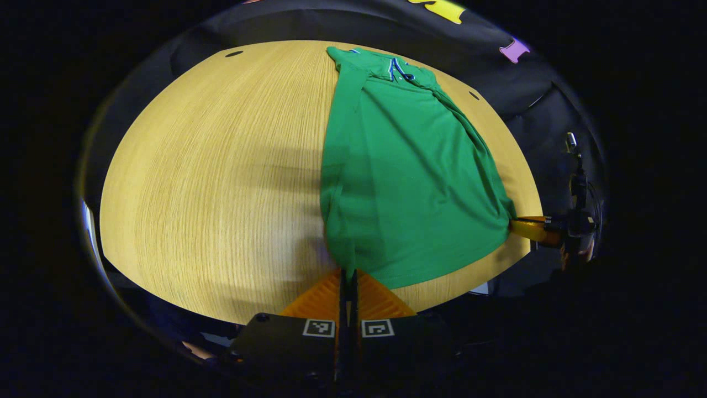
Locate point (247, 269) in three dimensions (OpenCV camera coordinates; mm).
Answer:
(-88, 65, 121)

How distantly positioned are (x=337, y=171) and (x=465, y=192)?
16.9 centimetres

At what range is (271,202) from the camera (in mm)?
145

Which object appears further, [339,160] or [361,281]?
[339,160]

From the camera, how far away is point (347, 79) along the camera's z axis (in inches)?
8.60

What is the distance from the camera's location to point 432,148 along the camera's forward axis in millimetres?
208

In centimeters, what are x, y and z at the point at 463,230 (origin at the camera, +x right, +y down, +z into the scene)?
(13.9, 4.0, 18.5)

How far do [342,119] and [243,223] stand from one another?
0.167 m

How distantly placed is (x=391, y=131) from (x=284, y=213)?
16.7cm

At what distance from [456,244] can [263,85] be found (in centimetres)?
36.8

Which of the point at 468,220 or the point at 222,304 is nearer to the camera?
the point at 222,304

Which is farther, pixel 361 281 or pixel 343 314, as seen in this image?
pixel 361 281

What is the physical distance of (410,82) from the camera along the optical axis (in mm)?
266

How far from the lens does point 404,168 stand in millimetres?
189

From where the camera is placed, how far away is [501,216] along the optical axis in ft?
0.677

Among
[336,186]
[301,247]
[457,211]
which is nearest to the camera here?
[301,247]

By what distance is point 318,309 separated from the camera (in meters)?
0.081

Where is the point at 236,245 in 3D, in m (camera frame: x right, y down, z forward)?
(-0.100, 0.042, 0.125)

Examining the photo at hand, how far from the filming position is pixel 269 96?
18.5 centimetres

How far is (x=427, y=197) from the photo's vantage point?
0.185 m

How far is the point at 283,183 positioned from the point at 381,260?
0.120 metres

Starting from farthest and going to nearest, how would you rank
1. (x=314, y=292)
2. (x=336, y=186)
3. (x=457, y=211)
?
(x=457, y=211), (x=336, y=186), (x=314, y=292)

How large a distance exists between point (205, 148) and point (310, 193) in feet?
0.471
